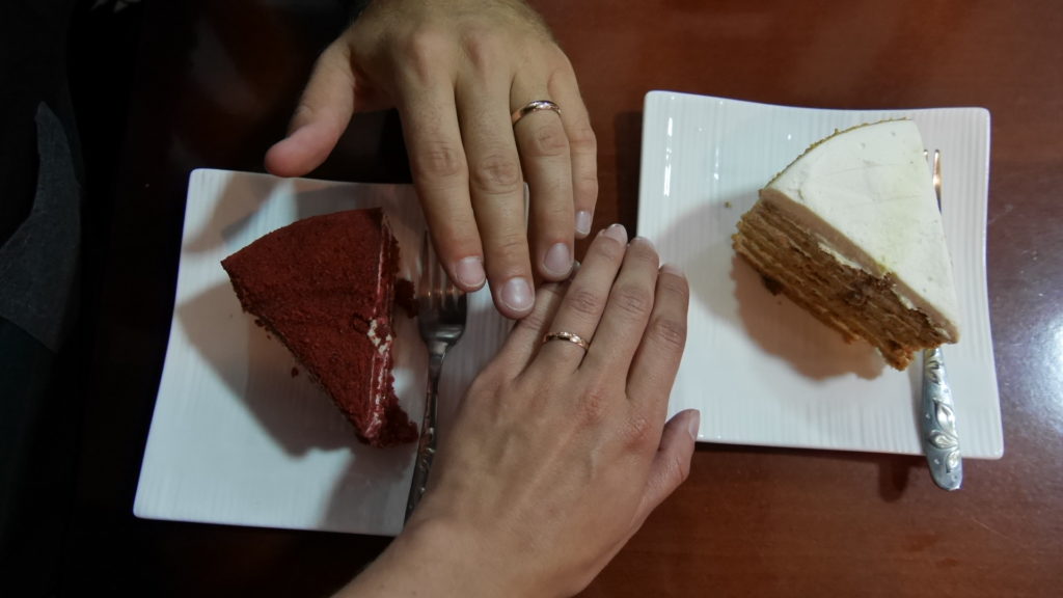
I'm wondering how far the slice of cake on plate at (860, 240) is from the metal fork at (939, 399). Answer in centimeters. 9.3
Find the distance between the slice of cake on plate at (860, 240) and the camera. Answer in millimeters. 370
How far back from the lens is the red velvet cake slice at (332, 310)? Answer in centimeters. 37.2
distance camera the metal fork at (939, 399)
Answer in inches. 15.2
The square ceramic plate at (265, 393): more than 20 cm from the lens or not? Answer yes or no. yes
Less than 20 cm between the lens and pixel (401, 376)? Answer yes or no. no
